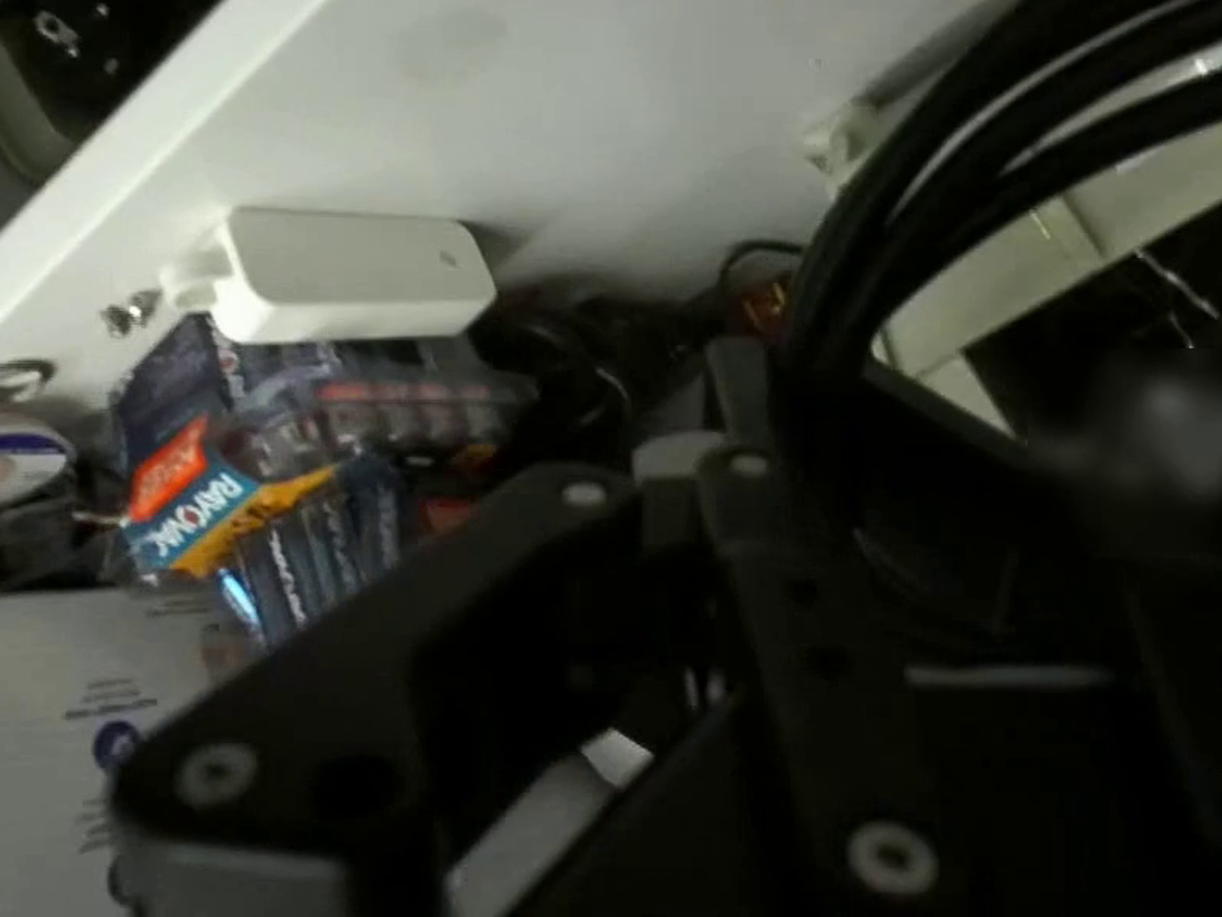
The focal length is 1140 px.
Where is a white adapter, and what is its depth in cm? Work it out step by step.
Position in the image: (359, 274)
Edges: (164, 275), (492, 275)
Size in the image = 492 - 164 = 328 px
Real size ~ 7.8 cm
Distance = focal length * real size / size in the image = 1140 * 7.8 / 328 = 27.1 cm
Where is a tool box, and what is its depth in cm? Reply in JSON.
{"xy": [949, 344], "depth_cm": 27.0}
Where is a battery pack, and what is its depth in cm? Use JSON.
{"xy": [195, 504], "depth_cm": 26.4}
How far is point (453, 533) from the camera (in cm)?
11.1
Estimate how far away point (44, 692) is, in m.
0.270
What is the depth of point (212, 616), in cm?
30.3
